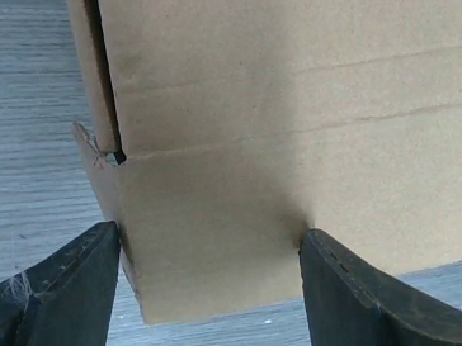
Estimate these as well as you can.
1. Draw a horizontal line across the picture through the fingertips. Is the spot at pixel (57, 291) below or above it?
below
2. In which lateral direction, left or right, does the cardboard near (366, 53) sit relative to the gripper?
right
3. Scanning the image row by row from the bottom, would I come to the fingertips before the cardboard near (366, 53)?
yes
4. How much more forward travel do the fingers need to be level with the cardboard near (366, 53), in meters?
0.029
